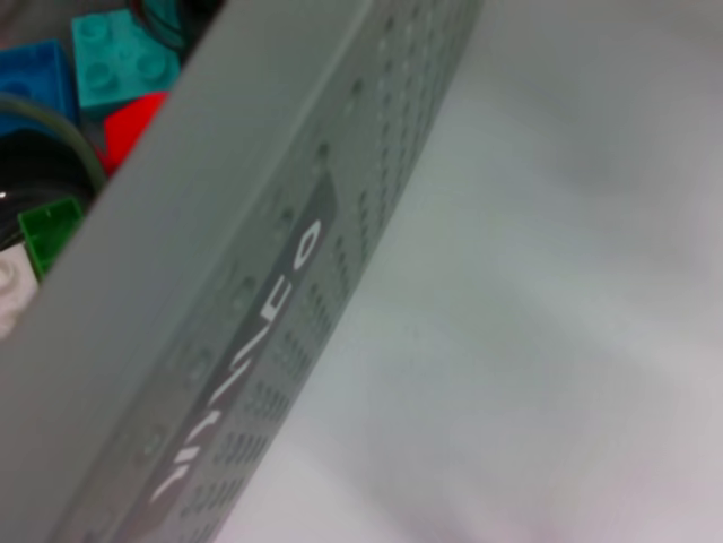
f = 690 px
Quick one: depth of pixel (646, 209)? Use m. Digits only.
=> 0.208
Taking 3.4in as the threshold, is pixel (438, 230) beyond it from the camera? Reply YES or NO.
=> YES.
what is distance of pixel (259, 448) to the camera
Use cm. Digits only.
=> 16.4
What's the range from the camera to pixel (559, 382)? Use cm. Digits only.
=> 19.7
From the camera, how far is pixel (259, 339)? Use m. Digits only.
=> 0.103
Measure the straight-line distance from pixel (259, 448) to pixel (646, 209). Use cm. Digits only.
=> 13.3
